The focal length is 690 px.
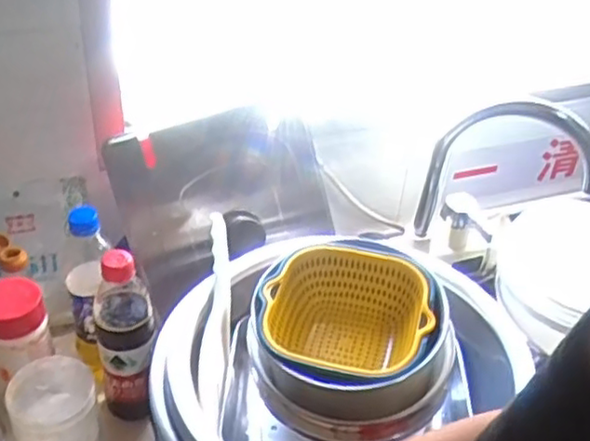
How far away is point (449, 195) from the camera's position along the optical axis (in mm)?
1135

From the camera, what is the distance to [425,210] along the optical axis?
3.238 ft

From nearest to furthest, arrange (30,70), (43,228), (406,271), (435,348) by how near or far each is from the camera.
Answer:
(435,348) < (406,271) < (30,70) < (43,228)

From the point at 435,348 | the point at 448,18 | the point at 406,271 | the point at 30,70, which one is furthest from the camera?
the point at 30,70

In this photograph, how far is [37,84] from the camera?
2.509ft

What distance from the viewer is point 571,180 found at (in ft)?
3.82

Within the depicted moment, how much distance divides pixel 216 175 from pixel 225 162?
20 millimetres

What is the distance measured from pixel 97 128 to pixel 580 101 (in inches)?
25.74

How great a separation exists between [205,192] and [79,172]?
6.22 inches

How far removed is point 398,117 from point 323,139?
0.348ft

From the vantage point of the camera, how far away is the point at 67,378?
703 mm

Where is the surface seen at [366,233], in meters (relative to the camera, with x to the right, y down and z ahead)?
(0.109, 0.019, 1.059)

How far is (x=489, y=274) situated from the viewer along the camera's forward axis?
3.341 ft

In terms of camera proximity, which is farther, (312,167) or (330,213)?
(330,213)

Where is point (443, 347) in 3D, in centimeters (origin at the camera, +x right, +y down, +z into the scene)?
(13.0, 11.1, 60.9)

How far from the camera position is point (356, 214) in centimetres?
101.6

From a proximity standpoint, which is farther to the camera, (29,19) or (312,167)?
(312,167)

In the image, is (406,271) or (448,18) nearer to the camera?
(448,18)

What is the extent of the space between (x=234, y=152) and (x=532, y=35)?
36.3 centimetres

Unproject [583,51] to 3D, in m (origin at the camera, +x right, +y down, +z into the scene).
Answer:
(0.343, -0.201, 0.836)

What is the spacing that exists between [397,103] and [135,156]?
0.30 m

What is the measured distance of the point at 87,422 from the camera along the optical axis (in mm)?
672

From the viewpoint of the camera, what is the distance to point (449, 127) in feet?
2.74
